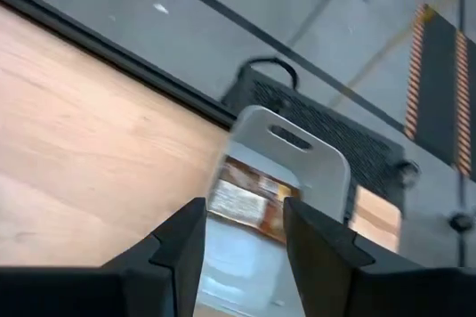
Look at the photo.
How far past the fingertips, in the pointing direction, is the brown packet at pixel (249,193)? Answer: 20.8 centimeters
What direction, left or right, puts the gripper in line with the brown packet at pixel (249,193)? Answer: Right
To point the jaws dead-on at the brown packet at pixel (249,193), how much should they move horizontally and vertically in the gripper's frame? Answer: Right by 2.7 centimeters, then down by 10.3 centimeters
